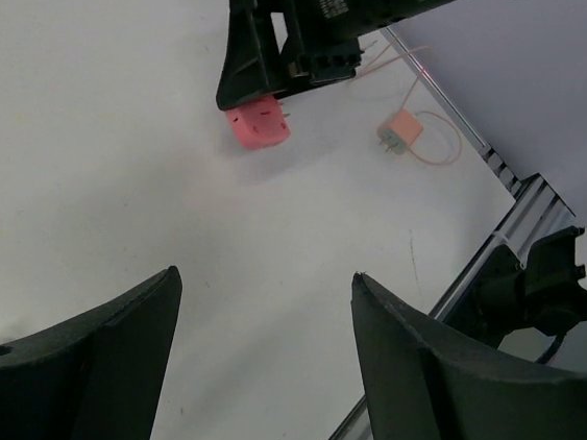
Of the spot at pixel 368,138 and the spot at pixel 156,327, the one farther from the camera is the spot at pixel 368,138.
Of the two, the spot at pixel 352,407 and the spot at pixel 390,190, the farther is the spot at pixel 390,190.
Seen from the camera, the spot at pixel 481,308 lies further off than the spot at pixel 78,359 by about 16.0 in.
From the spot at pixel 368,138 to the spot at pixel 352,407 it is 12.8 in.
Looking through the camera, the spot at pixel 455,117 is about 25.7 in away.
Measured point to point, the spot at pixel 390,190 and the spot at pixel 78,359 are 18.7 in apart.
